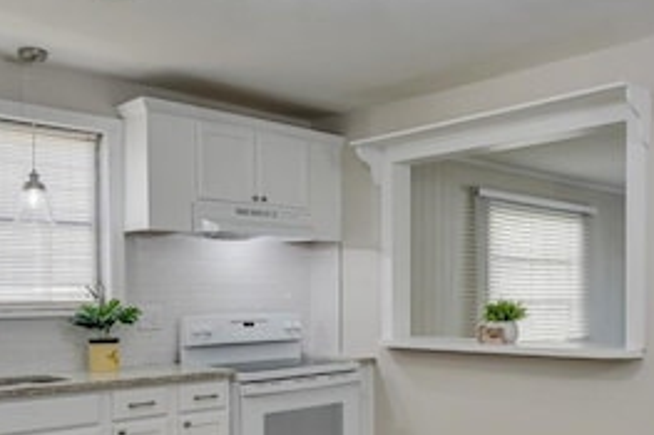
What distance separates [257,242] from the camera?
4.91m

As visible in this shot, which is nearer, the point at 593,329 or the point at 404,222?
the point at 404,222

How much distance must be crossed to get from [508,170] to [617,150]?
964 mm

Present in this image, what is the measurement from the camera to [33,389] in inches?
135

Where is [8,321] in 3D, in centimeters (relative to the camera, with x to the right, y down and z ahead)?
(-144, 51, 405)

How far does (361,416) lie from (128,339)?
4.38 feet

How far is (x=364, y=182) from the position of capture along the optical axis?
4.81m

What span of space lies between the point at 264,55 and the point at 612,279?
15.1 feet

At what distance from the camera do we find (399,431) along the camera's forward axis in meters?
4.46

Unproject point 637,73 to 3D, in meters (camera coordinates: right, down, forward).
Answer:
(1.37, -0.64, 3.39)

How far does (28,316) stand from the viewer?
4.07m

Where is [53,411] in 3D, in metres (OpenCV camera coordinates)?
(-1.09, 0.81, 3.50)

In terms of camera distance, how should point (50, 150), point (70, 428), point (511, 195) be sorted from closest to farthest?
1. point (70, 428)
2. point (50, 150)
3. point (511, 195)

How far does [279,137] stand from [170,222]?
0.83m

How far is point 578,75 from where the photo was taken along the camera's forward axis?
12.0 feet

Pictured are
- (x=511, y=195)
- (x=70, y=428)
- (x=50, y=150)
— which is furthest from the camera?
(x=511, y=195)

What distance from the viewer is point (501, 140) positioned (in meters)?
3.98

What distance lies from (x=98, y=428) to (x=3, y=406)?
0.40m

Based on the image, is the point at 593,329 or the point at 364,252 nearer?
the point at 364,252

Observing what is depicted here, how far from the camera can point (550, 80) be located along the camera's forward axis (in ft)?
12.4

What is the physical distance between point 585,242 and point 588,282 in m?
0.37

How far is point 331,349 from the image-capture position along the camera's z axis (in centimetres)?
495
